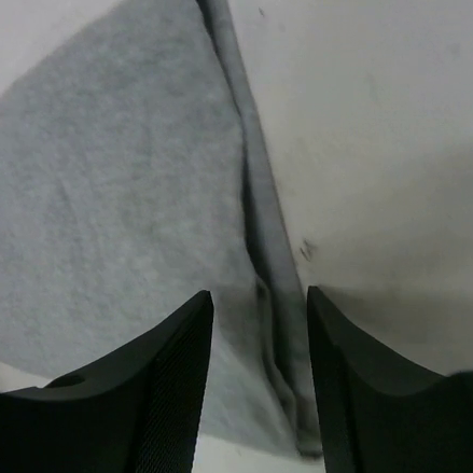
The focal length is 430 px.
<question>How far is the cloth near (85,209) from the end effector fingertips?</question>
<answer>0.138 metres</answer>
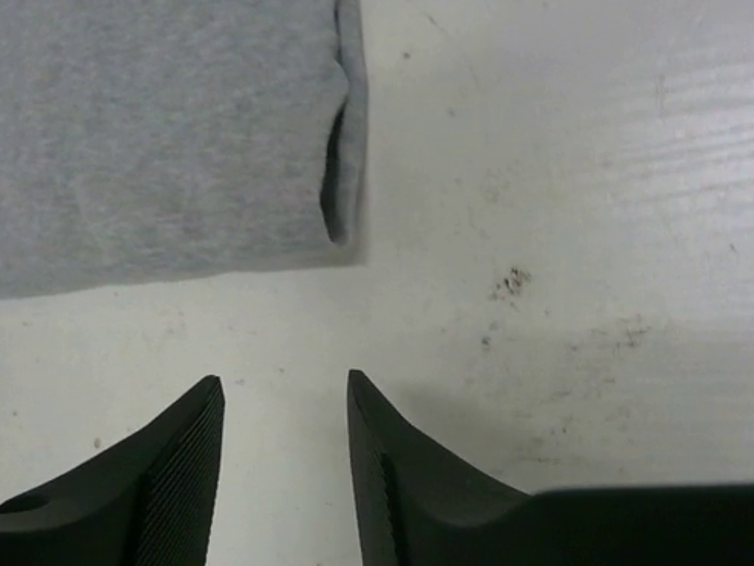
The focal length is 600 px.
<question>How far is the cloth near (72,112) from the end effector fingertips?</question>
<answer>0.196 metres</answer>
